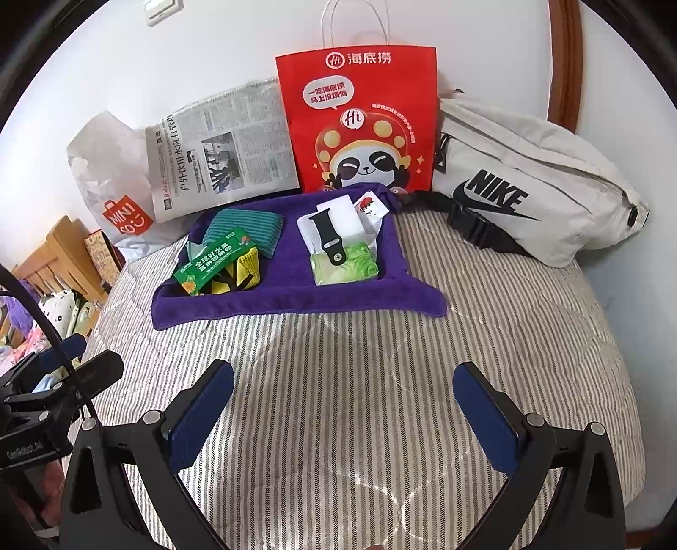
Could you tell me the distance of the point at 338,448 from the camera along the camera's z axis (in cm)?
20.8

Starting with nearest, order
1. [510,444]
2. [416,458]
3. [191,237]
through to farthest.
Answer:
[510,444]
[416,458]
[191,237]

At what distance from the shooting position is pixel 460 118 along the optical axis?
299 millimetres

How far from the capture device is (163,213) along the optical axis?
0.356 metres

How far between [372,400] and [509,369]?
0.153 meters

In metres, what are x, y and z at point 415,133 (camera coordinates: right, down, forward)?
(0.111, -0.236, 0.340)

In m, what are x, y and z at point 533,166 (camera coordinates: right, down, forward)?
(0.267, -0.171, 0.264)

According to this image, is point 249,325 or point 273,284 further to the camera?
point 273,284

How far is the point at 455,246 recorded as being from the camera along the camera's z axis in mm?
360

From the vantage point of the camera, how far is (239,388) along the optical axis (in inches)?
10.04

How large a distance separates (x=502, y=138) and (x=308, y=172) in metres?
0.316

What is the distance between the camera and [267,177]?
15.75 inches

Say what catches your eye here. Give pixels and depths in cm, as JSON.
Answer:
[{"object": "purple towel", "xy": [296, 303], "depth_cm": 29.8}]

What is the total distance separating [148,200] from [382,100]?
1.391 feet

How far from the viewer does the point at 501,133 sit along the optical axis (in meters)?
0.281

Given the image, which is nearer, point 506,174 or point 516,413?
point 516,413

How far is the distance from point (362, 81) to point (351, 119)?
0.209 ft

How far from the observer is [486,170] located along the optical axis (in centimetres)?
31.1
